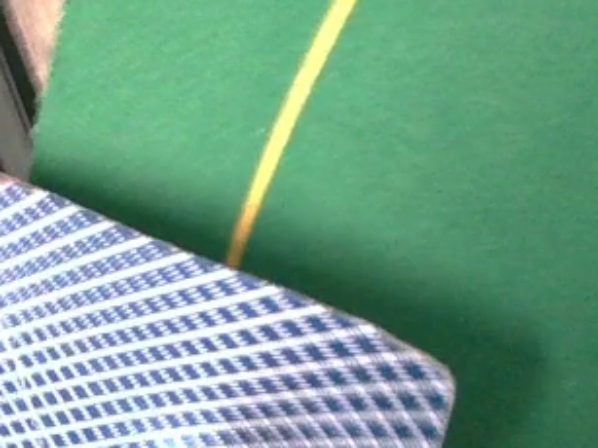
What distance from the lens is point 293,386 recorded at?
96 millimetres

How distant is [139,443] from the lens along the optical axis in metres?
0.108

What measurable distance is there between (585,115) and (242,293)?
0.045m

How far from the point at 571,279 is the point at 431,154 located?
0.021 metres

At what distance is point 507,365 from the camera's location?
0.299 ft

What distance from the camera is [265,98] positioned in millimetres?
96

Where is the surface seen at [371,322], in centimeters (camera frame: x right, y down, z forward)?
(0.9, 1.3, 9.7)

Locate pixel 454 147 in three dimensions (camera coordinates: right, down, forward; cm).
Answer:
(1.8, -0.9, 8.8)

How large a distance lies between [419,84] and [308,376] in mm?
38

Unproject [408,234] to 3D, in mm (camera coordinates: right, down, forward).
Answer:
(13, 1, 93)

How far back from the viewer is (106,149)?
0.354ft

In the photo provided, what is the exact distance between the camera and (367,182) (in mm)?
93

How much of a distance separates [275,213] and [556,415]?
0.140ft

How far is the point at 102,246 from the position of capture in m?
0.103

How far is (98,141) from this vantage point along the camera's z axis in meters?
0.108

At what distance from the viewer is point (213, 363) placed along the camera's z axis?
99mm
